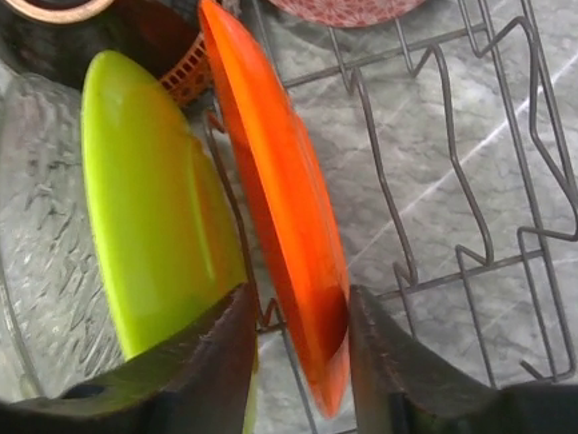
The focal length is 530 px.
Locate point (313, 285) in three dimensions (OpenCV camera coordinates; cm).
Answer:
(0.6, 1.7, 12.9)

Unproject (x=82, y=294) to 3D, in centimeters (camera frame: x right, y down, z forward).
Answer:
(-5.8, 2.2, 15.0)

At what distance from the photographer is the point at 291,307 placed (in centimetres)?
13.2

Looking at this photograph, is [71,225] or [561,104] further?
[561,104]

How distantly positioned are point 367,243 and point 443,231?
0.131 ft

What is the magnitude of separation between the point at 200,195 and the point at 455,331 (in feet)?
0.58

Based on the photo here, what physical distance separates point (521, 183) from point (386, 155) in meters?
0.07

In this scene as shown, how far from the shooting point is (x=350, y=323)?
12.7cm

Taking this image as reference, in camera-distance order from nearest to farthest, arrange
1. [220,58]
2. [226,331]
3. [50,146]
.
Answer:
1. [226,331]
2. [220,58]
3. [50,146]

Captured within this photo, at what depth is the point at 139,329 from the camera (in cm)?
10.9

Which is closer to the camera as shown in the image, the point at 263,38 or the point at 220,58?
the point at 220,58

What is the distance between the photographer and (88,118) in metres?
0.12

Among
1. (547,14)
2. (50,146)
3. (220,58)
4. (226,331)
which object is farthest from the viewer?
(547,14)

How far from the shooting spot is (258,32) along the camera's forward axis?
26.8 cm

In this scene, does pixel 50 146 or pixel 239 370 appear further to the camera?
pixel 50 146

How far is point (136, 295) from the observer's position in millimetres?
111

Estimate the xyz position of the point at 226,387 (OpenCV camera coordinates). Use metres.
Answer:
(-0.012, 0.033, 0.102)

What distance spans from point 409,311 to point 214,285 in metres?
0.16

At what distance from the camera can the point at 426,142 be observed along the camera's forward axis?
26.7 cm

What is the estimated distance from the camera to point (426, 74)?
265 millimetres

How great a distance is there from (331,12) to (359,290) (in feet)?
0.47

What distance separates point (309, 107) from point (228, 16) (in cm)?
12.2

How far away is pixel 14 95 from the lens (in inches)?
6.39
